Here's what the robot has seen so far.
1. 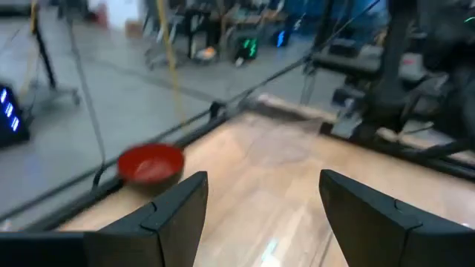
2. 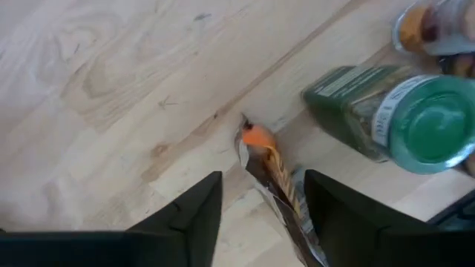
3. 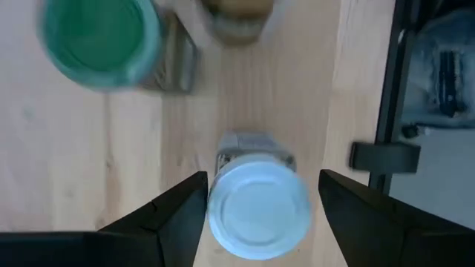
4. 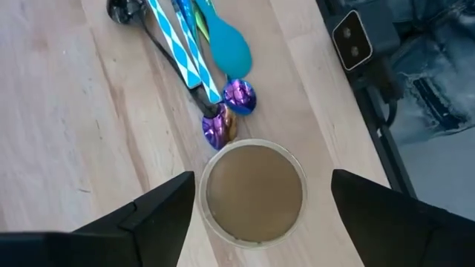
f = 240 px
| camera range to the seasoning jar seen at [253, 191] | 121 mm |
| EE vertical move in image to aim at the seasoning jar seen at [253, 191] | Down |
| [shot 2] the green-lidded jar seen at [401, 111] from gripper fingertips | 66 mm |
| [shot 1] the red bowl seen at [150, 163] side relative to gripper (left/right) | Left |
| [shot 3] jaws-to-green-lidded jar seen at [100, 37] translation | Left 63 mm, up 60 mm and forward 1 mm |
